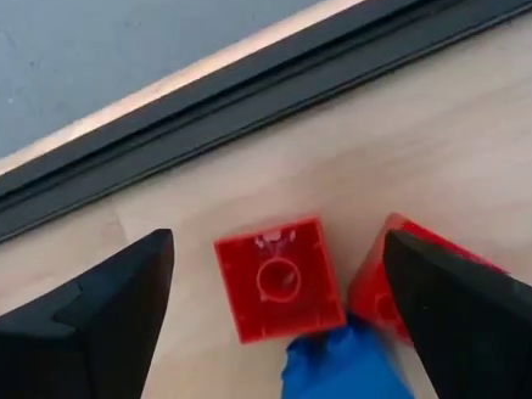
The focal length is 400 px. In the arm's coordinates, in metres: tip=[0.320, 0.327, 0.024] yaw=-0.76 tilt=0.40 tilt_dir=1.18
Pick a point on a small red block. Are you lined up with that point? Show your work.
Small red block: at (275, 281)
Going straight down, the gripper lands at: (279, 251)
Error right in the picture ≈ -0.002 m
Error up in the picture ≈ -0.010 m
Picture right, in the arm's axes = (cos(yaw), sin(yaw)) = (cos(-0.76), sin(-0.76)) = (0.725, -0.689)
Picture up, in the arm's axes = (-sin(yaw), cos(yaw)) = (0.689, 0.725)
Move = error right × picture right + error up × picture up = -0.002 × (0.725, -0.689) + (-0.010) × (0.689, 0.725) = (-0.008, -0.006) m
Target = tip + move = (0.320, 0.327) + (-0.008, -0.006) = (0.312, 0.321) m
Distance to move = √((-0.008)² + (-0.006)²) = 0.010 m
Lined up (within 0.02 m)? 0.010 < 0.02, so yes
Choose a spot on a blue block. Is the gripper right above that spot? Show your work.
Blue block: at (336, 364)
Going straight down, the gripper lands at: (279, 251)
Error right in the picture ≈ 0.016 m
Error up in the picture ≈ -0.029 m
Picture right, in the arm's axes = (cos(yaw), sin(yaw)) = (cos(-0.76), sin(-0.76)) = (0.725, -0.689)
Picture up, in the arm's axes = (-sin(yaw), cos(yaw)) = (0.689, 0.725)
Move = error right × picture right + error up × picture up = 0.016 × (0.725, -0.689) + (-0.029) × (0.689, 0.725) = (-0.008, -0.032) m
Target = tip + move = (0.320, 0.327) + (-0.008, -0.032) = (0.312, 0.295) m
Distance to move = √((-0.008)² + (-0.032)²) = 0.033 m
Lined up (within 0.02 m)? 0.033 ≥ 0.02, so no
